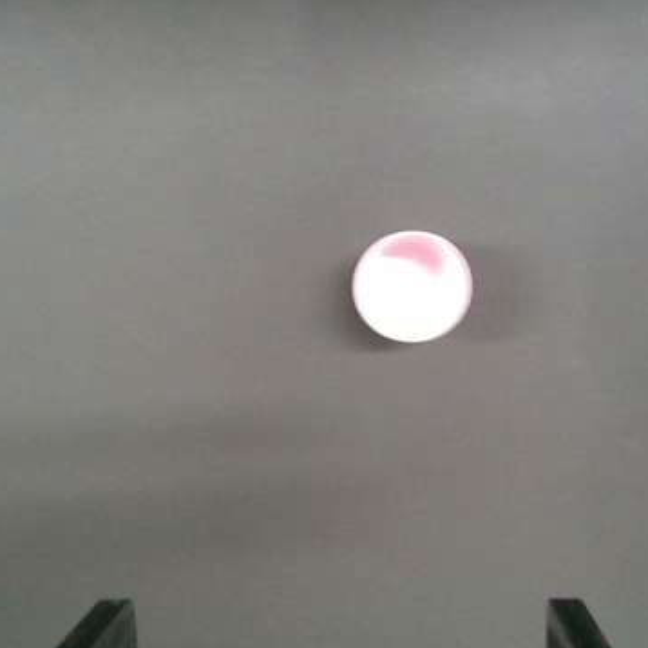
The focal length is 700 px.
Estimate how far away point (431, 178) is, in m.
0.540
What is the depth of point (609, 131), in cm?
53.0
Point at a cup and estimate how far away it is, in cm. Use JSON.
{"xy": [411, 286], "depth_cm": 54.7}
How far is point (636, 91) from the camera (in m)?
0.523
